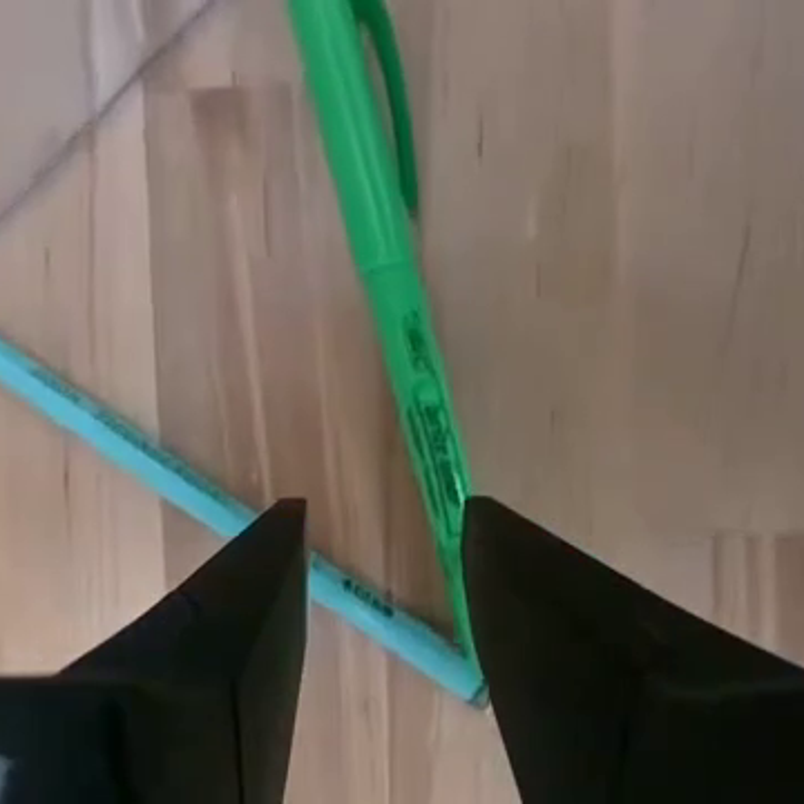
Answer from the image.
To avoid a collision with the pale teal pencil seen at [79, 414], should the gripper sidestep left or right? right
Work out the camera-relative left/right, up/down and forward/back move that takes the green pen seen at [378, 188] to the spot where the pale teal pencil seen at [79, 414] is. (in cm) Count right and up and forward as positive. -5.9, -4.1, 1.2
